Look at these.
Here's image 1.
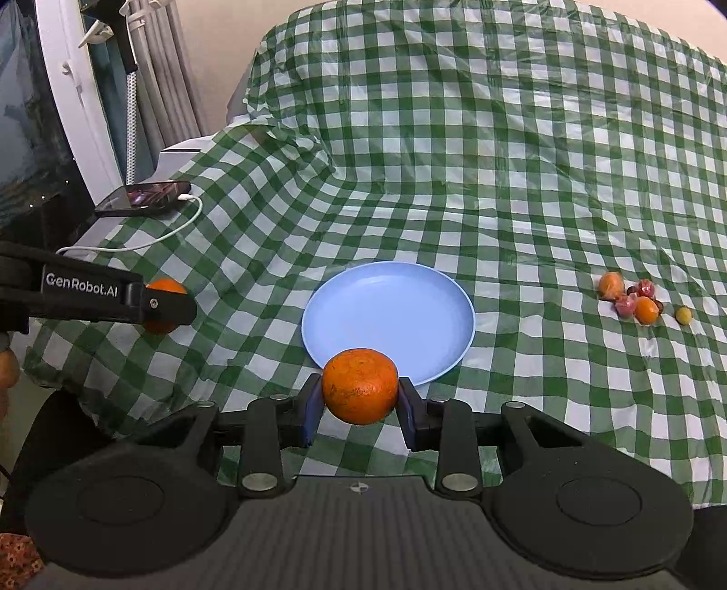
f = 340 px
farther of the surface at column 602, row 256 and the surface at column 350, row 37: The surface at column 350, row 37
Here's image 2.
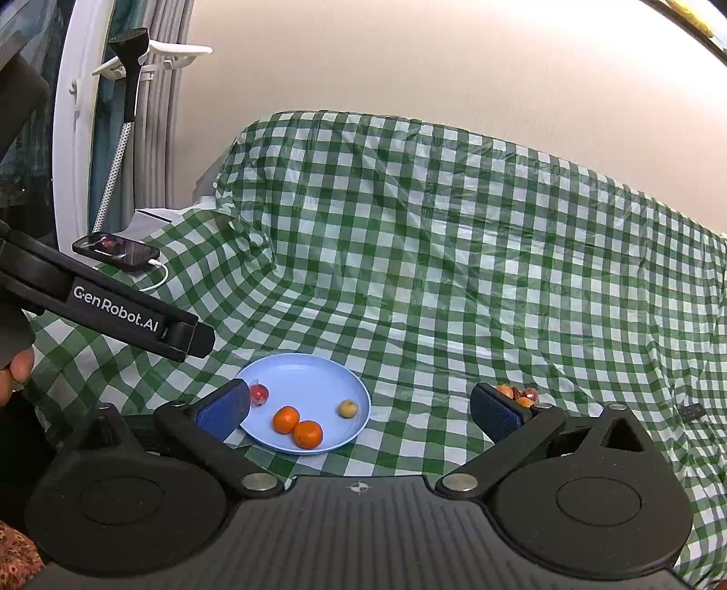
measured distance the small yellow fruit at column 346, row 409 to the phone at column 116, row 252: 0.435 metres
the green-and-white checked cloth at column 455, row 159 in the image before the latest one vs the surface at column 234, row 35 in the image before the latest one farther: The surface at column 234, row 35 in the image before the latest one
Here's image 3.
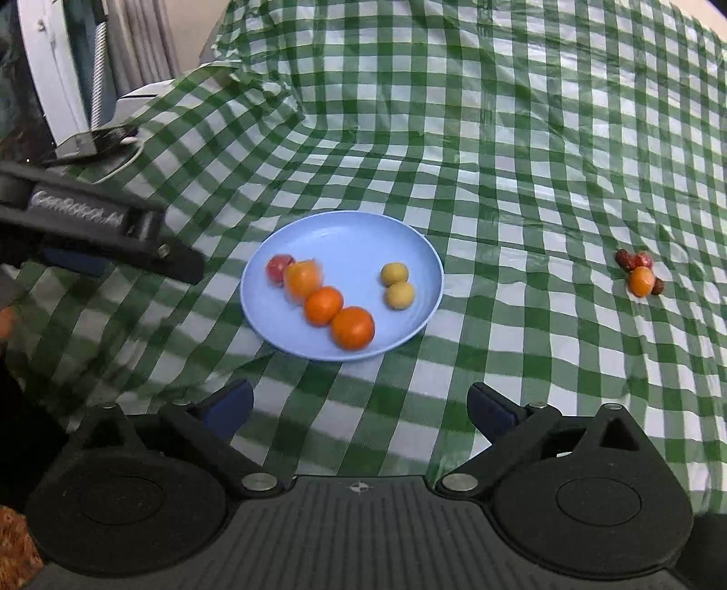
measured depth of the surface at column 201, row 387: 0.271 metres
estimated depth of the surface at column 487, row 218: 0.412 metres
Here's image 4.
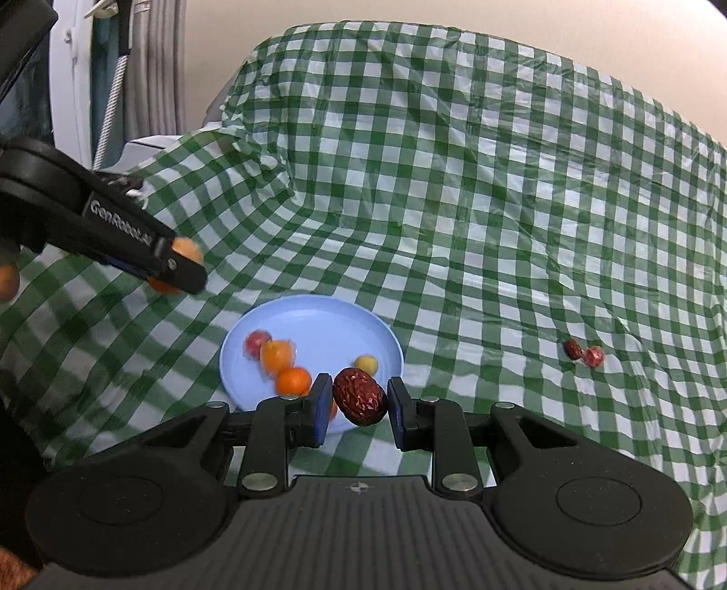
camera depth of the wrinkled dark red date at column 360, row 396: 0.131 metres
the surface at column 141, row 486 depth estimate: 0.047 metres
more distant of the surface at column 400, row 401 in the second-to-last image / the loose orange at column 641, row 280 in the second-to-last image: The loose orange at column 641, row 280 in the second-to-last image
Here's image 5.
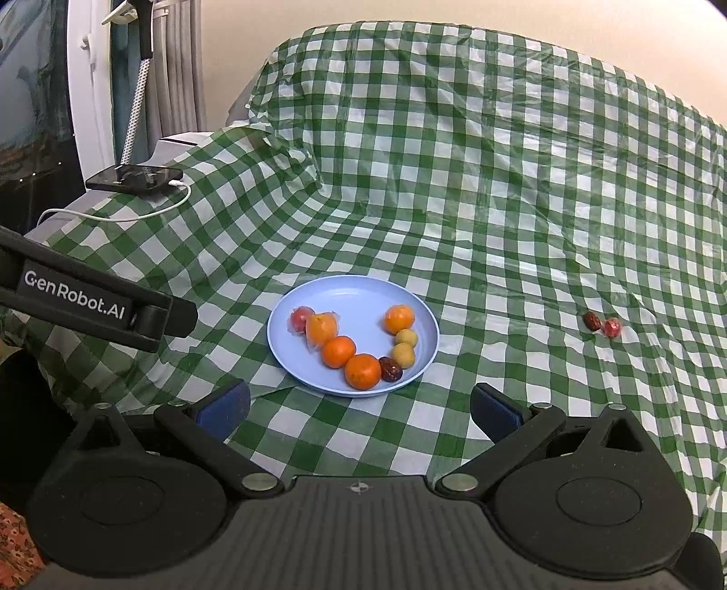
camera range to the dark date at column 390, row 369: 0.352 metres
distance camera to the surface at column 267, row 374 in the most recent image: 0.357 metres
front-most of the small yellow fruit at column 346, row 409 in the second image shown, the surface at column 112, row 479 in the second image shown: The surface at column 112, row 479 in the second image shown
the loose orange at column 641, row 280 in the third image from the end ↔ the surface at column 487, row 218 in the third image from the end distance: 0.222 metres
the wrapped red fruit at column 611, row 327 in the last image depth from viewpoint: 0.417 metres
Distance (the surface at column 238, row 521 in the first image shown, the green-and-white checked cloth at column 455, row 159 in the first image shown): 0.661 metres
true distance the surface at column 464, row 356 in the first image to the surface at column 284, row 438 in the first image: 0.305 metres
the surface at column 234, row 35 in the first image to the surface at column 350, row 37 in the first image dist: 0.460 metres
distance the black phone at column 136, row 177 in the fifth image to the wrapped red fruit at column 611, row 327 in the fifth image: 0.740 metres
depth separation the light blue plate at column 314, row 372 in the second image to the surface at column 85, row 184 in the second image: 0.243 metres
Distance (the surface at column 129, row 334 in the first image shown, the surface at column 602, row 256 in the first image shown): 0.668 metres
